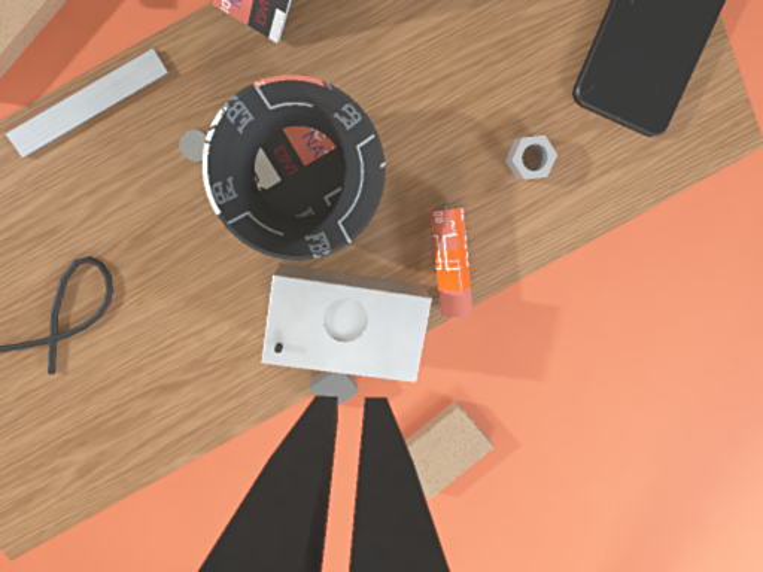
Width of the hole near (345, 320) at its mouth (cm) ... 2.7
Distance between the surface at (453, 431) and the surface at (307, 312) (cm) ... 14.1
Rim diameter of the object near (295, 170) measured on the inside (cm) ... 9.6
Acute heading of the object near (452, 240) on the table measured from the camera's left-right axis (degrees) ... 83
